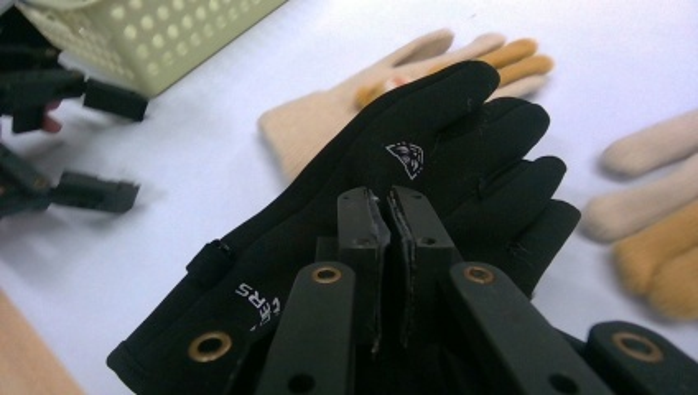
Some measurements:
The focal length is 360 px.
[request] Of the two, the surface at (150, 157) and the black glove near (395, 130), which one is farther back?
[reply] The surface at (150, 157)
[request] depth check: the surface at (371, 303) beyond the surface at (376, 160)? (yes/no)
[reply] No
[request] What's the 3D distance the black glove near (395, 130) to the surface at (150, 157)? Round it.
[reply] 8 inches
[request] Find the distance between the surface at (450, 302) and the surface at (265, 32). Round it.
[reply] 13 inches
